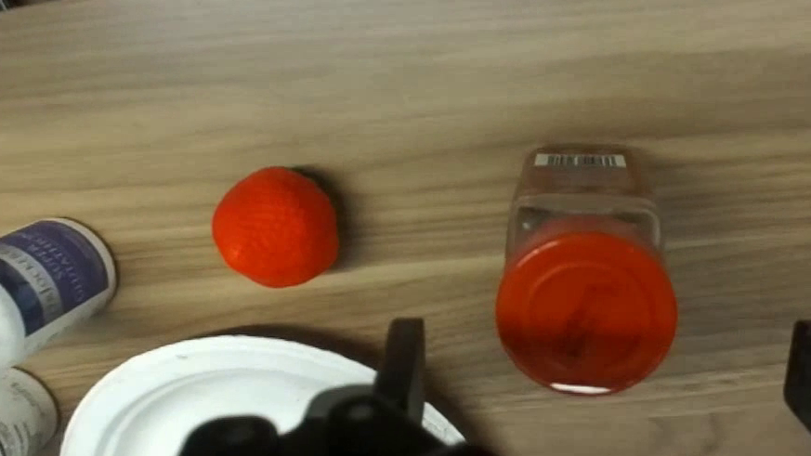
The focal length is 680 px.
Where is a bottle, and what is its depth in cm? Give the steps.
Pixel: (586, 297)
Edges: (504, 269), (664, 269)
Apparent span = 664 − 504 = 160 px
True span ≈ 3.7 cm
Distance from the camera = focal length × true span / apparent span = 680 × 3.7 / 160 = 15.7 cm
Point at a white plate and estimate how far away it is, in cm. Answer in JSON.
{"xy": [223, 376], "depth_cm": 30.8}
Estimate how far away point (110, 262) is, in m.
0.296
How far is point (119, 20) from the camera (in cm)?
26.3
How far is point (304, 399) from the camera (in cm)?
31.0
